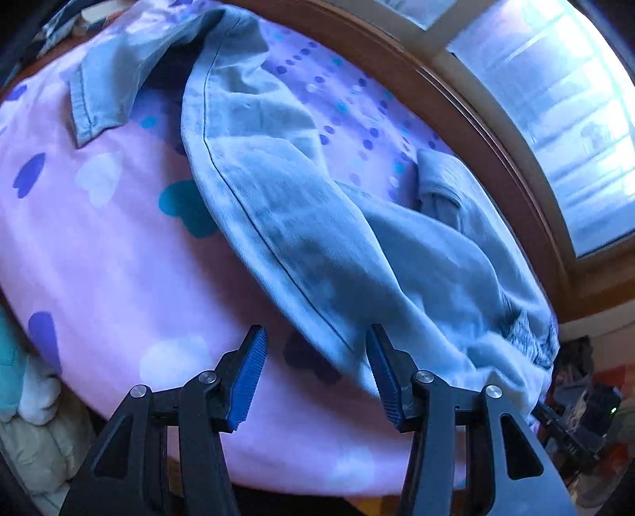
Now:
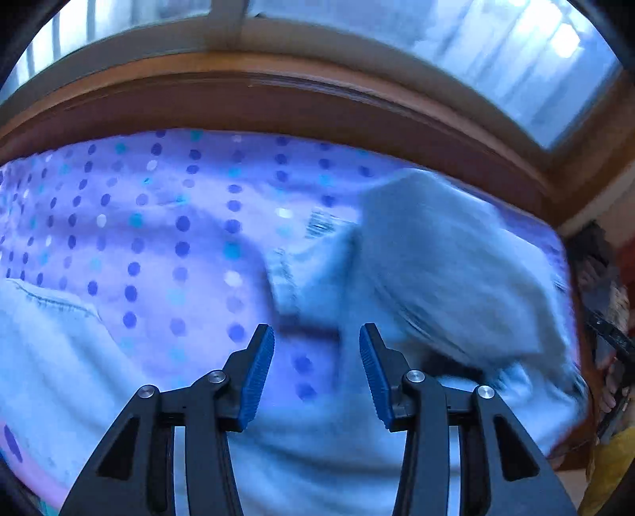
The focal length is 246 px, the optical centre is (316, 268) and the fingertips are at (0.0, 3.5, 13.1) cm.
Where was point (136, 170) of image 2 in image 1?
[345, 83]
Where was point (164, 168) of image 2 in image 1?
[367, 96]
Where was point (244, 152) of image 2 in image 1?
[413, 125]
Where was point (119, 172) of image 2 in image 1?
[331, 73]
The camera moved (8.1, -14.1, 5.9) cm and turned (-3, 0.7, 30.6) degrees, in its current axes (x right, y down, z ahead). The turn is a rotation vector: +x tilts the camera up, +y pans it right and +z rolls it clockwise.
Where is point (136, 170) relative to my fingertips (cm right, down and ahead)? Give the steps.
Match in image 1: (345, 83)
Lens distortion: too large to triangulate
Depth by eye ≈ 17.3 cm
Right of the camera ≈ -17.1 cm
Down from the camera ≈ -9.2 cm
From the fingertips = (right, down, depth) - fingertips = (-17.1, -9.2, 17.3) - (0.0, 3.5, 13.1) = (-17.1, -12.7, 4.2) cm
Between the fingers? no
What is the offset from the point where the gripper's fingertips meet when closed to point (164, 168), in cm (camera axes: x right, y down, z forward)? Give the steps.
Match in image 1: (367, 96)
Lens distortion: too large to triangulate
Depth by eye ≈ 18.4 cm
Right of the camera ≈ -14.2 cm
Down from the camera ≈ -9.3 cm
From the fingertips = (right, down, depth) - fingertips = (-14.2, -9.3, 18.4) - (0.0, 3.5, 13.1) = (-14.2, -12.8, 5.3) cm
Between the fingers? no
